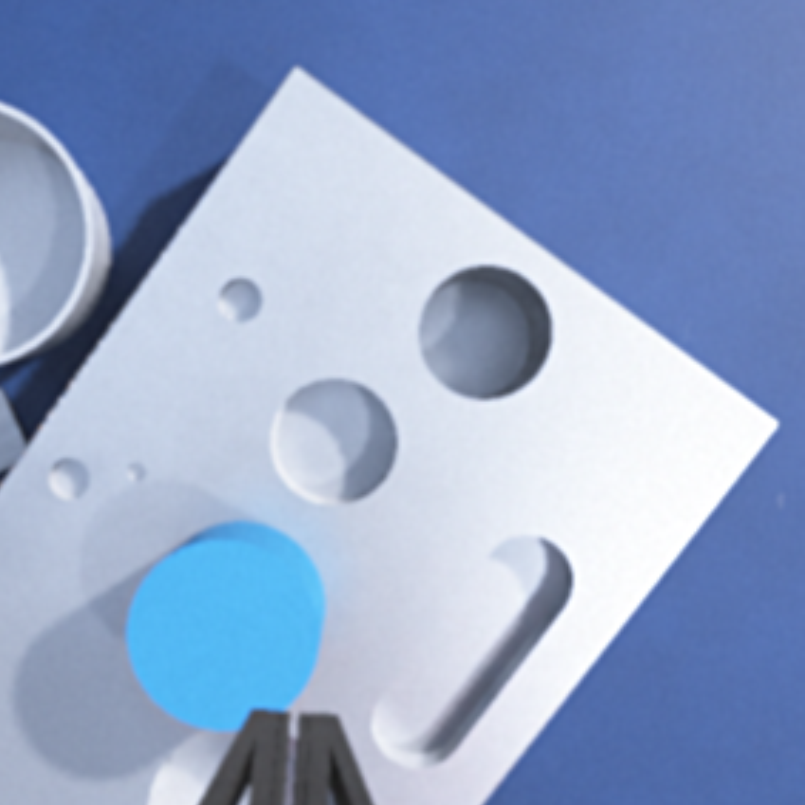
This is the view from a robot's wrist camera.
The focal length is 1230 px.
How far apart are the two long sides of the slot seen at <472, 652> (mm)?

approx. 23 millimeters

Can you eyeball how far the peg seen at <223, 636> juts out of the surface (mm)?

approx. 38 millimeters

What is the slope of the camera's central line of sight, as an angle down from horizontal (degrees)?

approx. 88°

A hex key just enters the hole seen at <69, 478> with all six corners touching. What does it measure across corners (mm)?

approx. 10 millimeters

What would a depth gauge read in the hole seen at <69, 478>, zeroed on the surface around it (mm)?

approx. 6 millimeters

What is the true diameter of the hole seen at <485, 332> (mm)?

approx. 32 millimeters

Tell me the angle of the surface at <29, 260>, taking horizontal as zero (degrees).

approx. 0°

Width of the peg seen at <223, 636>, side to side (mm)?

approx. 42 millimeters

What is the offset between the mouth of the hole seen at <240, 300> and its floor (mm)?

approx. 8 millimeters

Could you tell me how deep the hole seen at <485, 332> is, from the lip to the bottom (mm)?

approx. 44 millimeters

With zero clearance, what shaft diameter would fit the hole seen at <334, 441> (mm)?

approx. 31 millimeters

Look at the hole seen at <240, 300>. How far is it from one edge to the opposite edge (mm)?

approx. 11 millimeters

